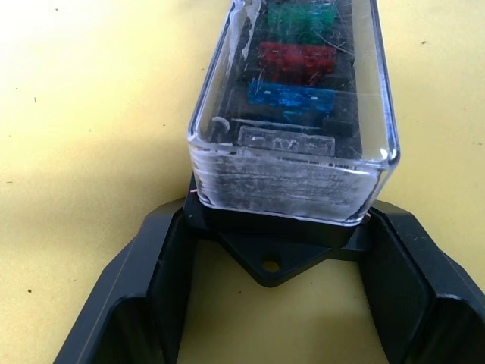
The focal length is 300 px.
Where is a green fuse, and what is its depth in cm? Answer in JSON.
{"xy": [295, 23], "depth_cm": 8.9}
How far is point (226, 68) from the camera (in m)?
0.075
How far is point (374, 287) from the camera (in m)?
0.072
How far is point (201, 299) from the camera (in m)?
0.081
